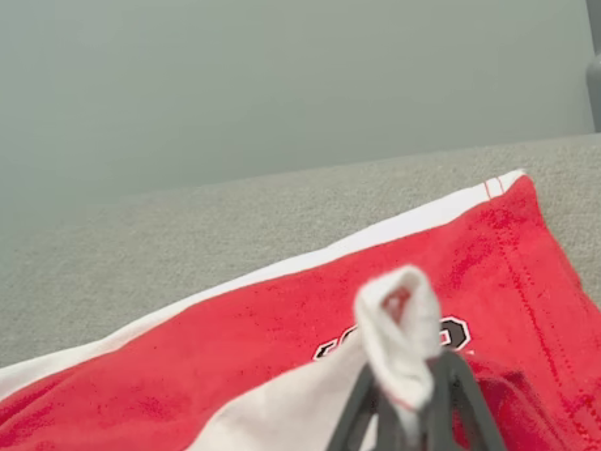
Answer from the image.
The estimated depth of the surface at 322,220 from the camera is 322 mm.
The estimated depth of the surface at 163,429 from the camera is 215 mm.
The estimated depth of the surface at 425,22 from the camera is 610 mm.
